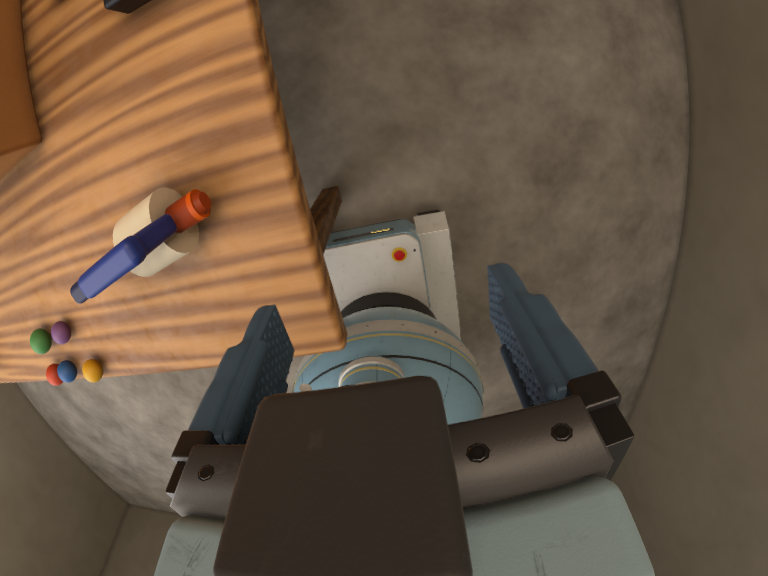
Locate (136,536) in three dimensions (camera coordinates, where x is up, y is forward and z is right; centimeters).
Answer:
(-249.4, 228.5, -248.4)

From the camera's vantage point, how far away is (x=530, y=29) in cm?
88.2

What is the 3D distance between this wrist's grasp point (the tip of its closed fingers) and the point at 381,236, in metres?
0.903

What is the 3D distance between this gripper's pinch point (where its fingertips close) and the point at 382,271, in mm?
934

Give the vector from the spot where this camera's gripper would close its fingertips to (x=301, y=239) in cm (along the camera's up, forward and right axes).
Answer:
(7.7, 31.1, -11.3)

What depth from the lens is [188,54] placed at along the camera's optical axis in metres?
0.334

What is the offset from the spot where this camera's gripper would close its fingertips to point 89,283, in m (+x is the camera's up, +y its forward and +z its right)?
(0.016, 0.145, -0.336)

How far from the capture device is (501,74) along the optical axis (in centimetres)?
97.0

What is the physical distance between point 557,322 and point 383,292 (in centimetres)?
101.8

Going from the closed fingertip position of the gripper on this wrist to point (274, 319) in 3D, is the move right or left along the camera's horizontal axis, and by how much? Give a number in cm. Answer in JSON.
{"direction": "left", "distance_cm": 4.9}

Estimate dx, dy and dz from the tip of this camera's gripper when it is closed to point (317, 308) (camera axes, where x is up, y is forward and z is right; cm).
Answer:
(-2.0, 36.6, -10.0)

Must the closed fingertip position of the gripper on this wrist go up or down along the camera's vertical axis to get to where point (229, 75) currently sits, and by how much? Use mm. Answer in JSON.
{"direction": "up", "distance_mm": 276}

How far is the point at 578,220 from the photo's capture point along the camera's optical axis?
1.224 m

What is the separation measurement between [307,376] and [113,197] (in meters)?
0.583

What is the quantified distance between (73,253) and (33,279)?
0.188 metres

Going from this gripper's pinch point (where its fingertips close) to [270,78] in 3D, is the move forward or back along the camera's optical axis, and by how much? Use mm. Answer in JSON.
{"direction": "forward", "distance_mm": 213}

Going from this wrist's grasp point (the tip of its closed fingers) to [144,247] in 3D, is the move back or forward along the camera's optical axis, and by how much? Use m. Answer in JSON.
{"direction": "forward", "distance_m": 0.151}

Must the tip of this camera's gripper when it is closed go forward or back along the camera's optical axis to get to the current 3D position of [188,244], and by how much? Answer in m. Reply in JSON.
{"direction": "forward", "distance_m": 0.254}

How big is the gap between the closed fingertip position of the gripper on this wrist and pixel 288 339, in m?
0.048

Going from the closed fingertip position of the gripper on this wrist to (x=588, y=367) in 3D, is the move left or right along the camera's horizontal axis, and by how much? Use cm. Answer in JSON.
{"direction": "right", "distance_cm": 5.6}
